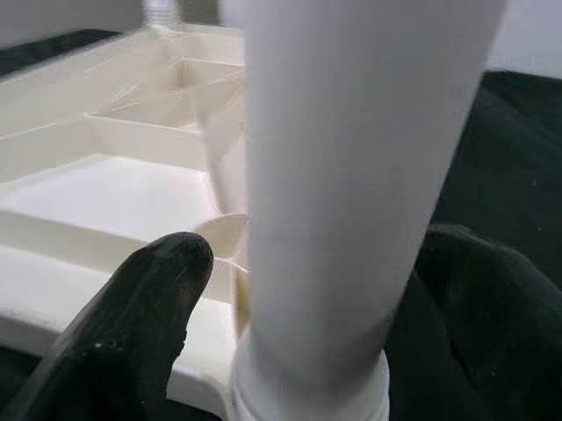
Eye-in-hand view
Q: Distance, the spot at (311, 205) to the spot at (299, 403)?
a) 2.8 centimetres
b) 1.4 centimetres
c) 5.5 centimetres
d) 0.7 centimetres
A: c
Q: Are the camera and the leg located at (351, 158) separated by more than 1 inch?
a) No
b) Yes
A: b
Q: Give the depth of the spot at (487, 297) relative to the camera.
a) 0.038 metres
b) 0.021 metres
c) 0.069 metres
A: c
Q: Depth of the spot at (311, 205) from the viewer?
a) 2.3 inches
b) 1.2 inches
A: a
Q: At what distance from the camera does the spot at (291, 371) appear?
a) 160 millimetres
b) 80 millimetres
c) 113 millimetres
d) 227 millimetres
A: b
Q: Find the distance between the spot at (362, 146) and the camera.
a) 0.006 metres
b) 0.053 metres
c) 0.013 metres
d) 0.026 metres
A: b
